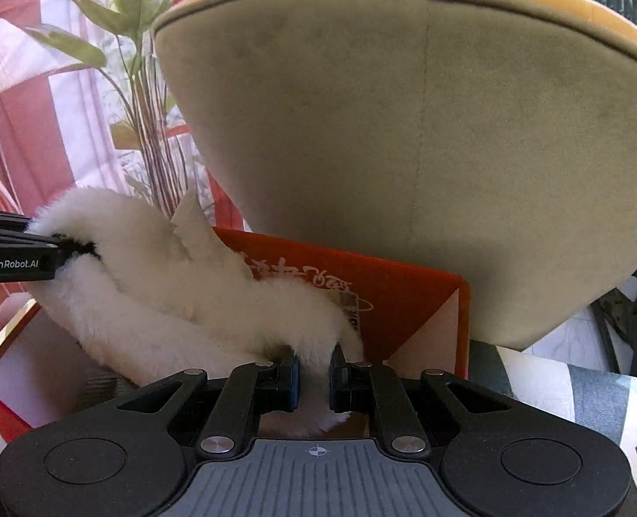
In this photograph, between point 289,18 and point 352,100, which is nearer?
point 289,18

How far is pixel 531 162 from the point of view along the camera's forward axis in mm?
140

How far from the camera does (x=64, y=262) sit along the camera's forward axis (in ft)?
0.508

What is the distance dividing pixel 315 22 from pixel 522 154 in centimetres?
12.1

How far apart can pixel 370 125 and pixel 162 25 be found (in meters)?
0.156

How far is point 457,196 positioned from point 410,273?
61mm

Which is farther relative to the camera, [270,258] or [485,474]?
[270,258]

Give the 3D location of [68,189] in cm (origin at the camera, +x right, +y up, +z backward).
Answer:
(-41.2, 12.0, -41.1)

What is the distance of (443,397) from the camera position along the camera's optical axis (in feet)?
0.233

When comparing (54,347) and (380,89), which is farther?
(54,347)

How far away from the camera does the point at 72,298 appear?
0.477 feet

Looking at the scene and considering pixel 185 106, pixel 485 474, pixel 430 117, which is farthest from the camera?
pixel 185 106

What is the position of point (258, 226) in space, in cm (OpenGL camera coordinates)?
(-5.7, 3.1, -30.6)

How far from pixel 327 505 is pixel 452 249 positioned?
20.8cm

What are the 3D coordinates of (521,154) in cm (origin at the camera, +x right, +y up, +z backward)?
(10.6, 5.5, -13.9)

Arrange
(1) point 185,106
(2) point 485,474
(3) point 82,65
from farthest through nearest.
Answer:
1. (3) point 82,65
2. (1) point 185,106
3. (2) point 485,474

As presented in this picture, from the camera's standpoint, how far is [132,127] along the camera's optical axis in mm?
488

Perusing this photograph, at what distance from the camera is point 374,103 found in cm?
15.2

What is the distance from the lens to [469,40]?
10.3 cm

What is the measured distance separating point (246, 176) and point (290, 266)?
0.082 meters

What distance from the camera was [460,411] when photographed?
6.3 centimetres

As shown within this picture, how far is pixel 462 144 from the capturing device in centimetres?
15.0
